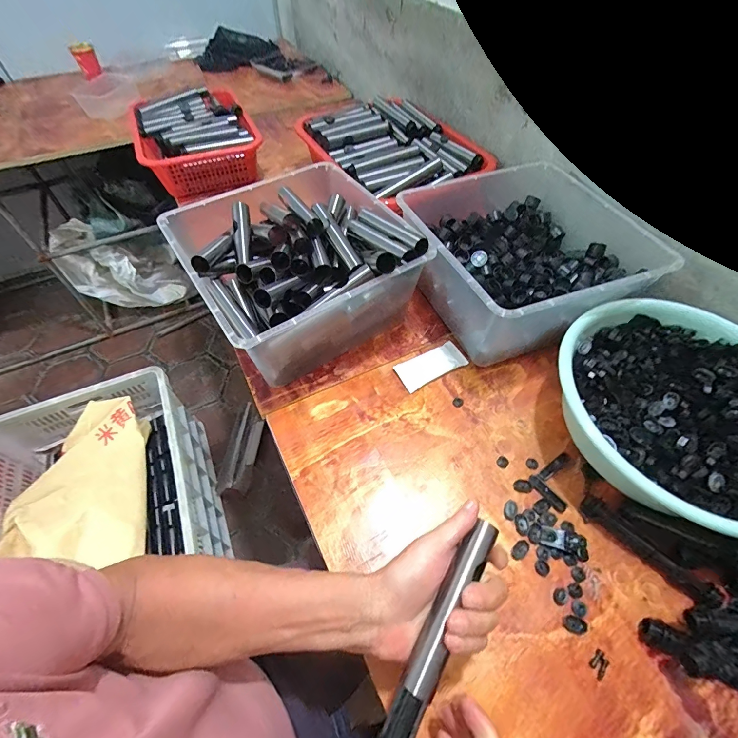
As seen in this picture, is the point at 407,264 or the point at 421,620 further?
the point at 407,264

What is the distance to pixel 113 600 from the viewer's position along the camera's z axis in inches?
11.24

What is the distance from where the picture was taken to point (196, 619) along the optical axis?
31.5 centimetres

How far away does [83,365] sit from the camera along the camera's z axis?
140.5 cm

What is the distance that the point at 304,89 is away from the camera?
112.9cm

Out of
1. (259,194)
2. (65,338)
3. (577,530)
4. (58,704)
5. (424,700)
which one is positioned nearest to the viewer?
(58,704)

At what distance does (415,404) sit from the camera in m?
0.537

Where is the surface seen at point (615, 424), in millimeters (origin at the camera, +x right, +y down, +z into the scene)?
(287, 65, 434)

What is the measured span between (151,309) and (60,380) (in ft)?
1.332

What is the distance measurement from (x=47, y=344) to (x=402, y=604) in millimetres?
1884

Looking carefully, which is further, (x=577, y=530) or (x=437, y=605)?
(x=577, y=530)

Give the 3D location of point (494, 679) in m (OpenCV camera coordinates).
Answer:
(0.121, 0.299, 0.360)

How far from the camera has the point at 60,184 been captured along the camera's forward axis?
1.300m

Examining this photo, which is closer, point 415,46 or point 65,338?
point 415,46

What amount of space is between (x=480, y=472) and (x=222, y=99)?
1.001 metres

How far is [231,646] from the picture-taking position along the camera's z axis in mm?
317

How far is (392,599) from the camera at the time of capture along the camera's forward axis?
11.70 inches

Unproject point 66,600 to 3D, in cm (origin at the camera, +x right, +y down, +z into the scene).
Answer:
(-20.6, 15.8, 25.4)

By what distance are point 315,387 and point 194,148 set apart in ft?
1.927

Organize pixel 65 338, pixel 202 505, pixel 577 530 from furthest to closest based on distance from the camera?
1. pixel 65 338
2. pixel 202 505
3. pixel 577 530

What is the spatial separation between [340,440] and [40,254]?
131.0 centimetres

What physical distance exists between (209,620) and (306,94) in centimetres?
130.5

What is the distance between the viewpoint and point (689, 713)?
346mm
